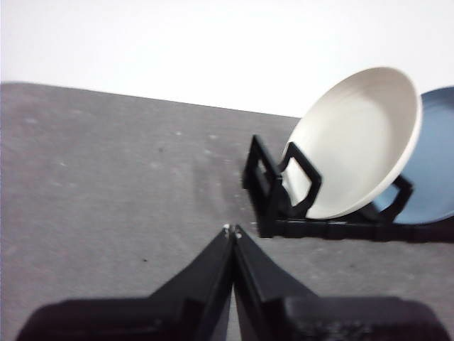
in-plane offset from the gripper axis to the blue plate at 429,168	right 25.8 cm, then down 7.4 cm
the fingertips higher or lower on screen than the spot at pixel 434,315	higher
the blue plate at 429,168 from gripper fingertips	39.1 cm
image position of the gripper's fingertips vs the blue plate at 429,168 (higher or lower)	lower
